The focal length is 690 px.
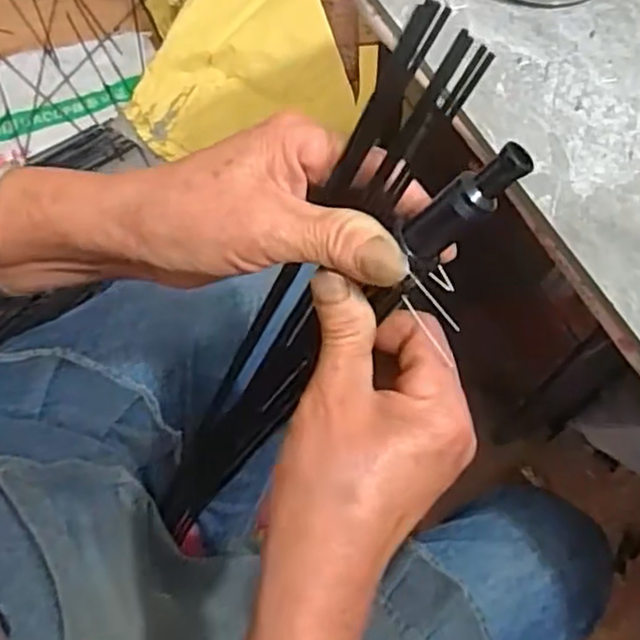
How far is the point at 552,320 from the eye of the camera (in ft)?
3.546

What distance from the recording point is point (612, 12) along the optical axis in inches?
17.24

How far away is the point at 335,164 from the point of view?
0.274m

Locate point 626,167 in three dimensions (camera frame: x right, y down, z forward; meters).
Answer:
(0.189, -0.094, 0.392)

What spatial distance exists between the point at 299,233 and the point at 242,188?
0.028 meters

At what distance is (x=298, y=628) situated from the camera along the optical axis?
25.7 centimetres

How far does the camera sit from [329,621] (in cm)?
25.9

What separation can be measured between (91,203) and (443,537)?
1.278 ft

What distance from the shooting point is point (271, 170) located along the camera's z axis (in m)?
0.272

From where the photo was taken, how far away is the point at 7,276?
318mm

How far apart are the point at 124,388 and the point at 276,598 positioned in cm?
30.0

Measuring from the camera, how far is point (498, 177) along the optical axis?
23.5cm

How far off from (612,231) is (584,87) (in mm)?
107

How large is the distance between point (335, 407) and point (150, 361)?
11.98 inches

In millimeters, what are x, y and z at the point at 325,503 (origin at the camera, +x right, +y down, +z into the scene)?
(4, 62, 256)

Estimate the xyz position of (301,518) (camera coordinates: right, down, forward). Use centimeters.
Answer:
(-0.4, 6.8, 25.9)

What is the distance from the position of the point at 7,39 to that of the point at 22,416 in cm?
130.1

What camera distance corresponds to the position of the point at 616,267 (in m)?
0.367
